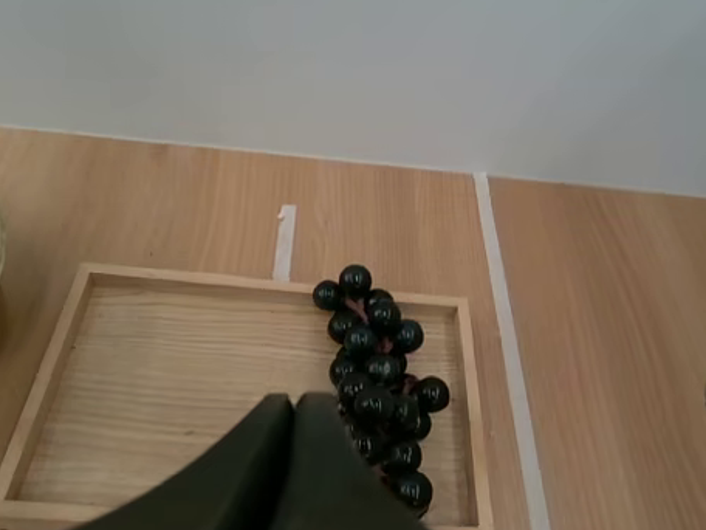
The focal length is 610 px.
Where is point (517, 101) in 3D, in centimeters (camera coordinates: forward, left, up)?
(47.1, -13.1, 13.0)

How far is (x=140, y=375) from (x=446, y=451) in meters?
0.192

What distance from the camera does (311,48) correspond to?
438 mm

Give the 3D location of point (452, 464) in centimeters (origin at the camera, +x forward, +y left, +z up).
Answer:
(35.8, -6.0, -11.8)

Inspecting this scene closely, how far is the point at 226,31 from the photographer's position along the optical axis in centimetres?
42.8

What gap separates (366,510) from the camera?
0.070 metres

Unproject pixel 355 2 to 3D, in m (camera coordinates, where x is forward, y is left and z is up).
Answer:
(0.409, -0.002, 0.180)

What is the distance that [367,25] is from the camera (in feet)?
1.387

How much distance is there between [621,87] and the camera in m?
0.459

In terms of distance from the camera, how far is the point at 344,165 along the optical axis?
51.7 centimetres

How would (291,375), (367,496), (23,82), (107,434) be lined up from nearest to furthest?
(367,496)
(107,434)
(291,375)
(23,82)

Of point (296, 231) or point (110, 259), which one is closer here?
point (110, 259)

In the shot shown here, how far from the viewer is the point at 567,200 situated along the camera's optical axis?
522mm

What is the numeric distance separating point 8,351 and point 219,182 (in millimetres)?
195

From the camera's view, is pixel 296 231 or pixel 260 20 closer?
pixel 260 20

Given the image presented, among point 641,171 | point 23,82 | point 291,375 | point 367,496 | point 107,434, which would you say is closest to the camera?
point 367,496

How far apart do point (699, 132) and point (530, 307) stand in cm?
21.7

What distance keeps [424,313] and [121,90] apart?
0.955 feet

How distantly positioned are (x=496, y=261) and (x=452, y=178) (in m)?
0.093

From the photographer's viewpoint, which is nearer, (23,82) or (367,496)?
(367,496)

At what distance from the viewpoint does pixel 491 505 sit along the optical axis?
1.160 ft

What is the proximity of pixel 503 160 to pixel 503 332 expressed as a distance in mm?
167

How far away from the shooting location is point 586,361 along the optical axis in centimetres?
42.2
